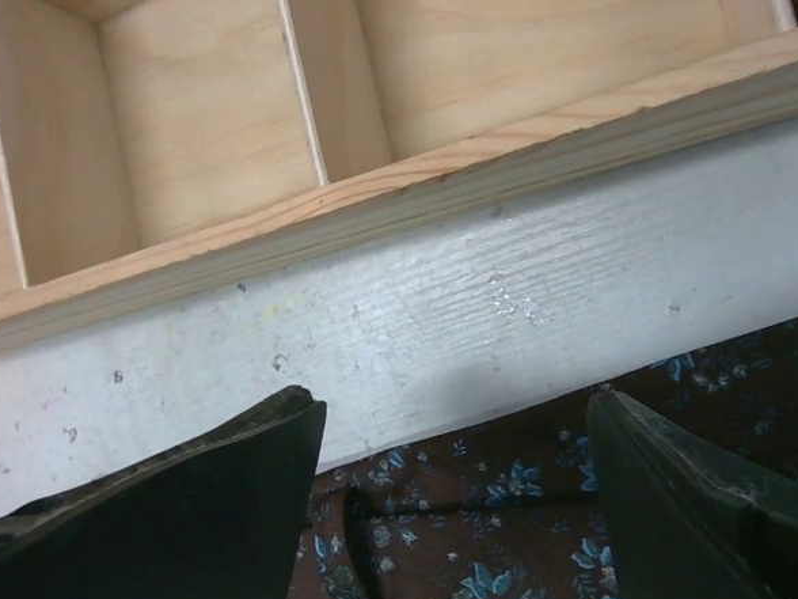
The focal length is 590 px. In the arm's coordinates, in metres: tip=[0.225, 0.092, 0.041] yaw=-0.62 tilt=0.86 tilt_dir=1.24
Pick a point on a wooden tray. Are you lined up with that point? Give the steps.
Wooden tray: at (154, 146)
Spot straight below the gripper: (495, 374)
Error right in the image ≈ -0.133 m
Error up in the image ≈ 0.082 m
Image right, in the arm's axes = (cos(yaw), sin(yaw)) = (cos(-0.62), sin(-0.62)) = (0.814, -0.581)
Image up, in the arm's axes = (-sin(yaw), cos(yaw)) = (0.581, 0.814)
Move = error right × image right + error up × image up = -0.133 × (0.814, -0.581) + 0.082 × (0.581, 0.814) = (-0.061, 0.144) m
Target = tip + move = (0.225, 0.092) + (-0.061, 0.144) = (0.164, 0.236) m
Distance to move = √((-0.061)² + 0.144²) = 0.156 m
Lined up (within 0.02 m)? 0.156 ≥ 0.02, so no
